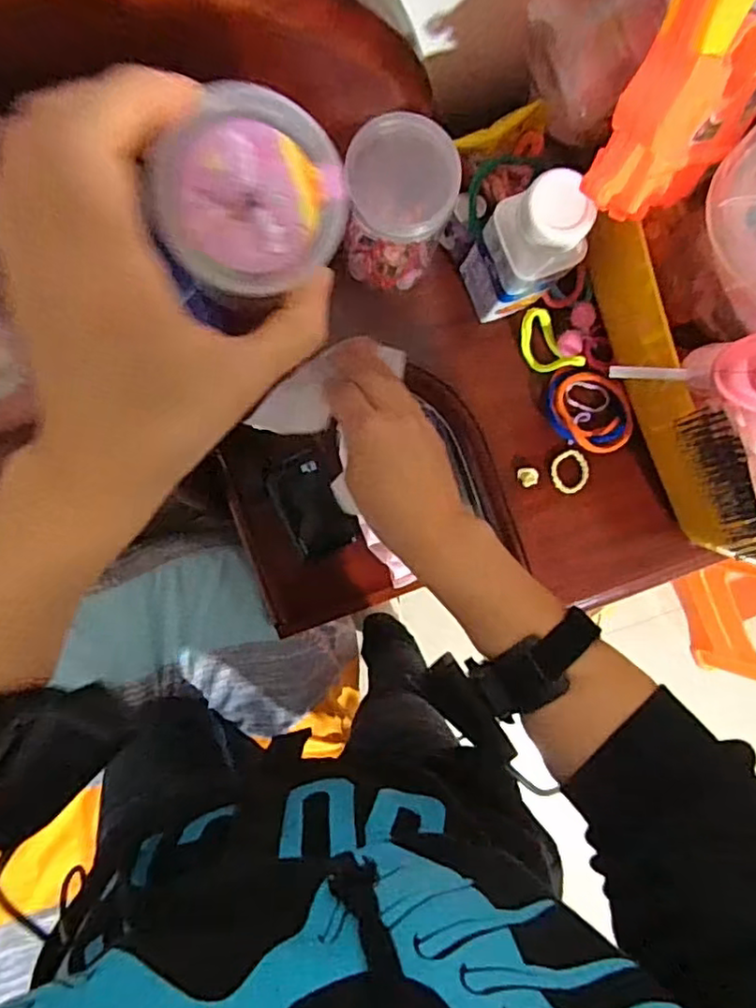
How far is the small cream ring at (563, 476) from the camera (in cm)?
48.1
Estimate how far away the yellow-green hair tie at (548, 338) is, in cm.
46.5
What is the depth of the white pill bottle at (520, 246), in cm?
39.8
